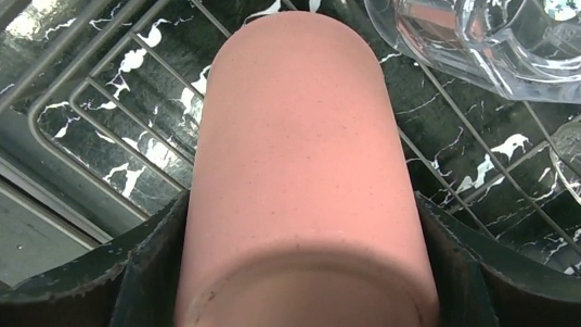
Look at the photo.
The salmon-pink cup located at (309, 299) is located 6.0 centimetres from the end effector's fingertips.
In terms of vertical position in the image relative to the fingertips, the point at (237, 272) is further down.
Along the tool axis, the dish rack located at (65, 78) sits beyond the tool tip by 8.3 centimetres.
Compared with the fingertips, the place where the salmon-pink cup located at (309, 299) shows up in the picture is lower.
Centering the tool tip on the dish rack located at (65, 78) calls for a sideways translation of 12.3 centimetres to the left.
